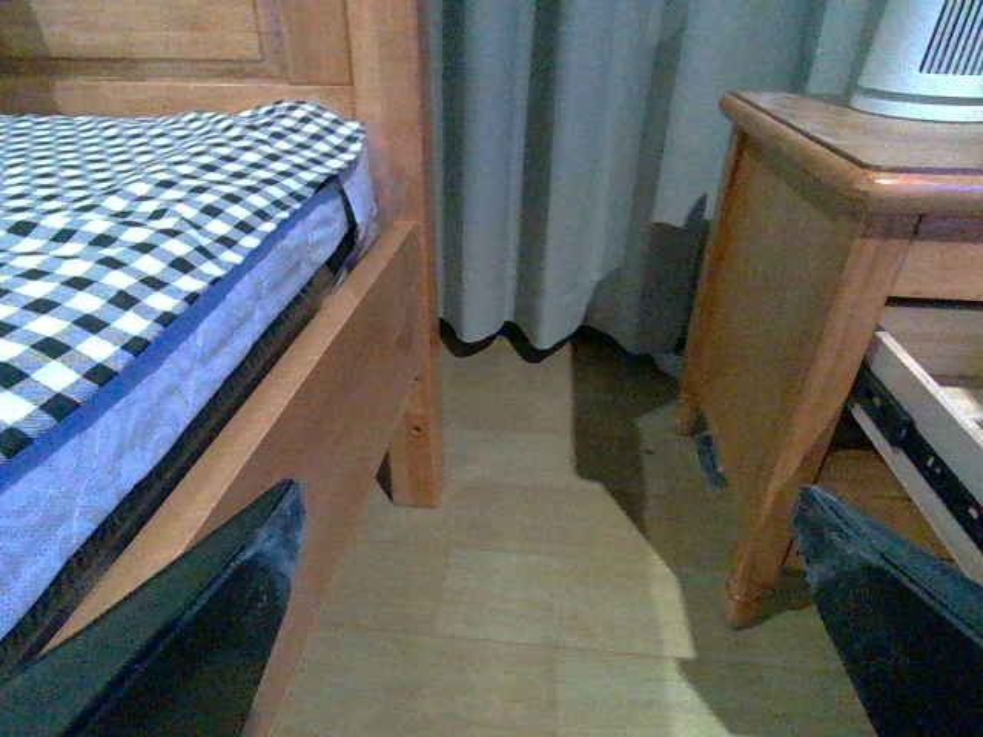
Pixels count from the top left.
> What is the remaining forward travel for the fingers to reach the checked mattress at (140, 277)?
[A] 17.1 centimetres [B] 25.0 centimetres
[A]
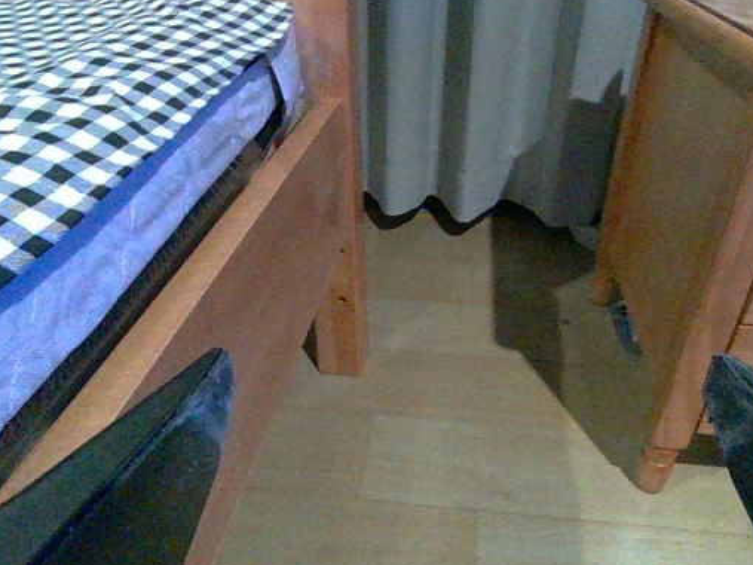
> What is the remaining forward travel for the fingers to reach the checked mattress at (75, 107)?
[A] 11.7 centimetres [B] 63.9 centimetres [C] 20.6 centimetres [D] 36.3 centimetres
[C]
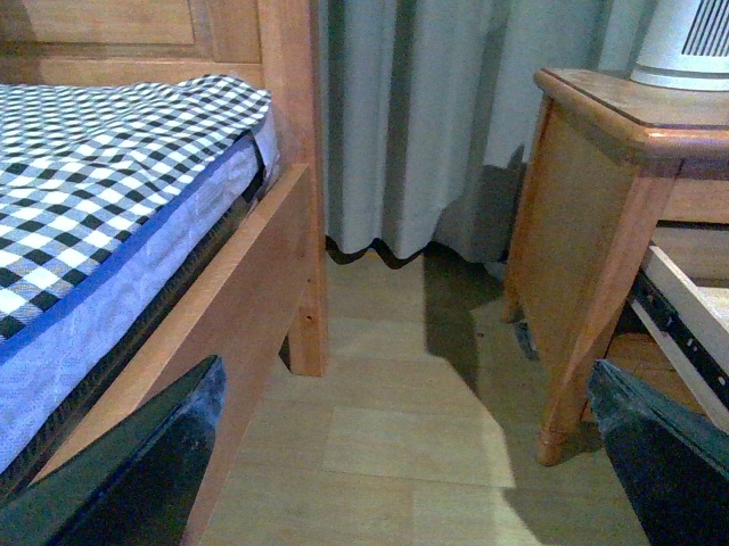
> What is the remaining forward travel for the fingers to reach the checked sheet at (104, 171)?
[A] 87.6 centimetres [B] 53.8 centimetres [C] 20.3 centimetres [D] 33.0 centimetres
[C]
